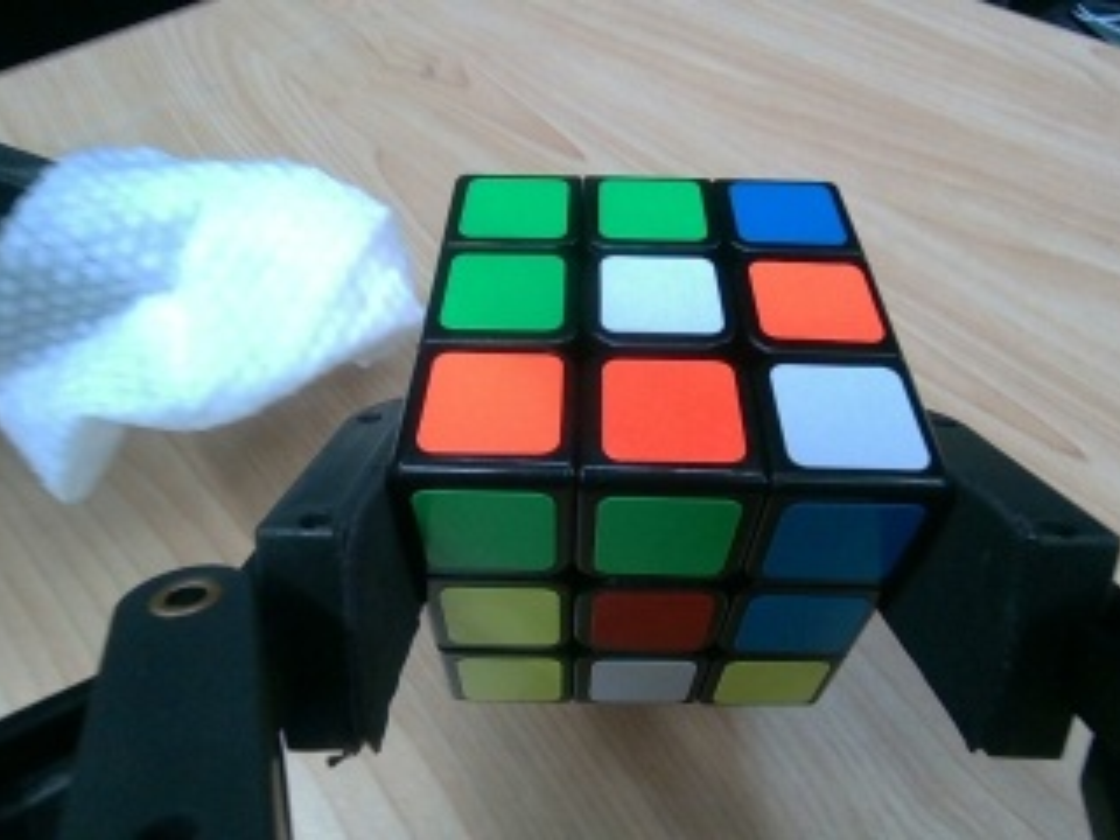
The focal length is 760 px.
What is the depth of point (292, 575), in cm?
6.0
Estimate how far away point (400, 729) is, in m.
0.15
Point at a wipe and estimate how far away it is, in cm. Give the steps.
Location: (173, 306)
Edge pixels: (109, 147), (240, 414)
Size in the image = sqrt((240 - 109)^2 + (414 - 147)^2) = 297 px
Physical size: about 5.2 cm
Depth = focal length * physical size / size in the image = 760 * 5.2 / 297 = 13.3 cm
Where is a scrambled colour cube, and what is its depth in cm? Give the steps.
Location: (652, 439)
Edge pixels: (404, 435), (933, 445)
Size in the image = sqrt((933 - 404)^2 + (445 - 435)^2) = 529 px
Physical size: about 5.0 cm
Depth = focal length * physical size / size in the image = 760 * 5.0 / 529 = 7.2 cm
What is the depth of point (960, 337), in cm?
20.4
